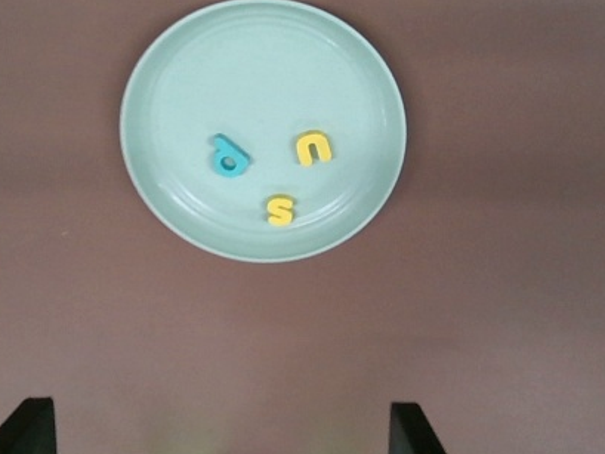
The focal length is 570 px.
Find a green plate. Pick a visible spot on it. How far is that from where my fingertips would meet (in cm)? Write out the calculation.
Where the fingertips would meet: at (227, 414), depth: about 16.4 cm
Green plate: at (259, 74), depth: about 39.7 cm
Ahead = object depth - fingertip depth = 39.7 - 16.4 = 23.3 cm
Right of the fingertips: about 0.7 cm
Down from the fingertips: about -15.1 cm
Straight-line distance = sqrt(ahead^2 + right^2 + down^2) = sqrt(23.3^2 + 0.7^2 + (-15.1)^2) = 27.8 cm
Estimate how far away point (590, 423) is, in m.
0.554
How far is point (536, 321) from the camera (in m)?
0.495
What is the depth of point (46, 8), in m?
0.385
